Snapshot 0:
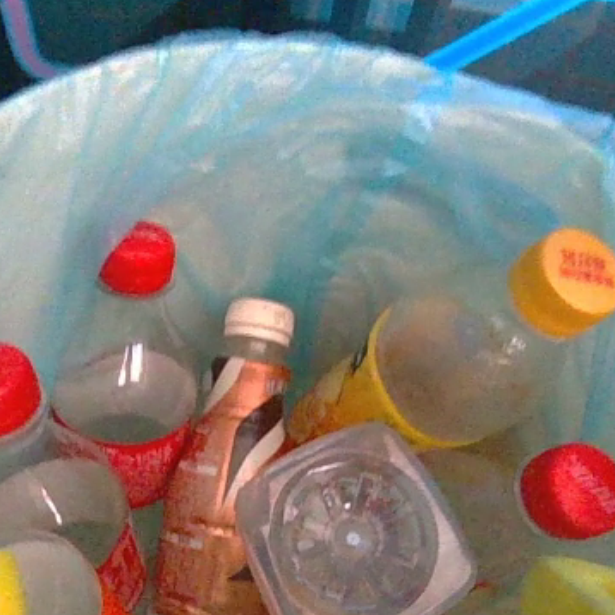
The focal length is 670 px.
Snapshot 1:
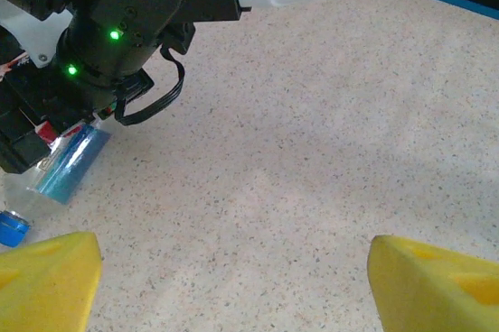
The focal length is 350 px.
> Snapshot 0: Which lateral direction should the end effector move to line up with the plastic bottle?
Right
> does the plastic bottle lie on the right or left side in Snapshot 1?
Left
